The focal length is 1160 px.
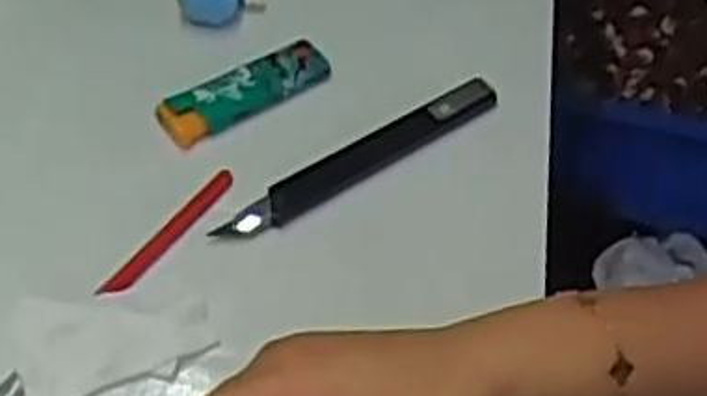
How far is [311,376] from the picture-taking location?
0.36m

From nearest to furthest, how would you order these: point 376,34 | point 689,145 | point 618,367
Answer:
point 618,367, point 376,34, point 689,145

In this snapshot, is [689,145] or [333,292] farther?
[689,145]

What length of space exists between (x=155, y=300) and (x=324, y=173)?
0.09m

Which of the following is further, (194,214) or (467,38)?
(467,38)

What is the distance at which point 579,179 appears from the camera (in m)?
0.89

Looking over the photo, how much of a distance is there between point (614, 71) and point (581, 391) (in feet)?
2.53

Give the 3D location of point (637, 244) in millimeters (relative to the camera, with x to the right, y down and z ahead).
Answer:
(237, 39, 973)

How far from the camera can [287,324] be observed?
0.53m

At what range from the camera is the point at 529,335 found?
393 millimetres

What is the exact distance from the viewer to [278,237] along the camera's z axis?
1.557 ft

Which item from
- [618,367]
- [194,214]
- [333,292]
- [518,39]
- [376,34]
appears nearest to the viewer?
[618,367]

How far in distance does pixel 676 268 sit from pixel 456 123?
549 millimetres

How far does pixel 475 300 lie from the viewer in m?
0.57

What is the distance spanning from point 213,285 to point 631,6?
31.81 inches

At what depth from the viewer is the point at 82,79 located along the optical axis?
0.59 meters

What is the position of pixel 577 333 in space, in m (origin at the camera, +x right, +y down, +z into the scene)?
(0.075, 0.046, 0.392)

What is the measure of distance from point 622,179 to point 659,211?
0.07 metres

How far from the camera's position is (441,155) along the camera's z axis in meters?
0.50

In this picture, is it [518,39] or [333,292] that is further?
[518,39]

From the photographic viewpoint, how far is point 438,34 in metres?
0.66

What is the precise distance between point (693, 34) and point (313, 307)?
2.456 feet

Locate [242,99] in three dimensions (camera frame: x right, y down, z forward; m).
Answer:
(-0.048, -0.043, 0.502)
